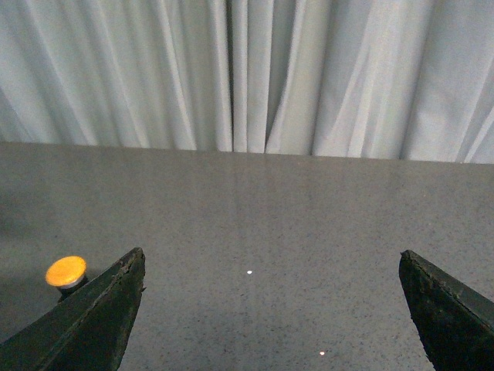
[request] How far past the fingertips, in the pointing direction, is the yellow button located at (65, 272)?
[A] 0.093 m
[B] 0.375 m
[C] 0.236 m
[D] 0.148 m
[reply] D
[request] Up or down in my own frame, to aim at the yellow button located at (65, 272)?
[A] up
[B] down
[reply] B
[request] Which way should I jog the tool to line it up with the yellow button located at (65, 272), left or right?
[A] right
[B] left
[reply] B
